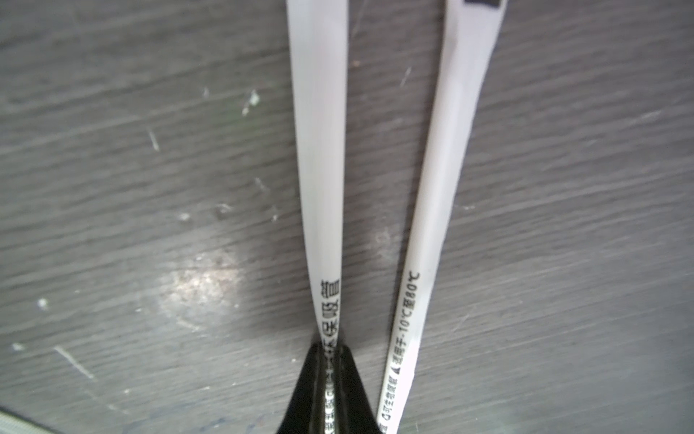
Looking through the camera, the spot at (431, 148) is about 64 millimetres away.
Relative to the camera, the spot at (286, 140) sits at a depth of 62 millimetres.
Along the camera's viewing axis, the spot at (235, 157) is 62 millimetres out.
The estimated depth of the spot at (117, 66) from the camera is 52 millimetres.
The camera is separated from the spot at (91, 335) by 79 millimetres.
